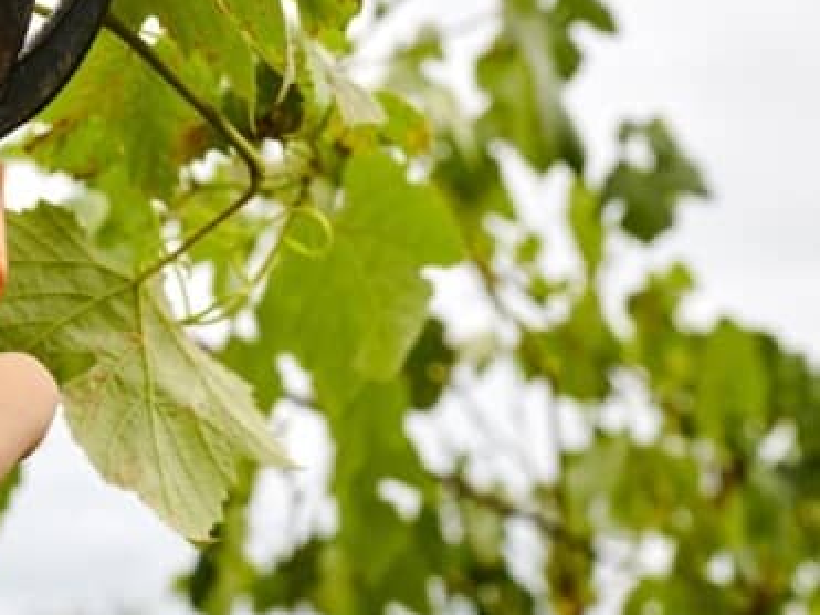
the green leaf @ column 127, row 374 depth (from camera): 0.770 m
